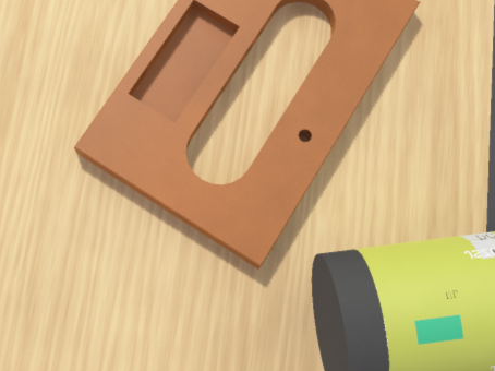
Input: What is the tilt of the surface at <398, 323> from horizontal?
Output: 3 degrees
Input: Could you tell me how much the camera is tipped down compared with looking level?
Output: 77 degrees
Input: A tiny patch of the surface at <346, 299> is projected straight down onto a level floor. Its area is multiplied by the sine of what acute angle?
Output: 72 degrees
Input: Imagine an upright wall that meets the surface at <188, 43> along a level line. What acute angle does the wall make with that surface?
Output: 90 degrees
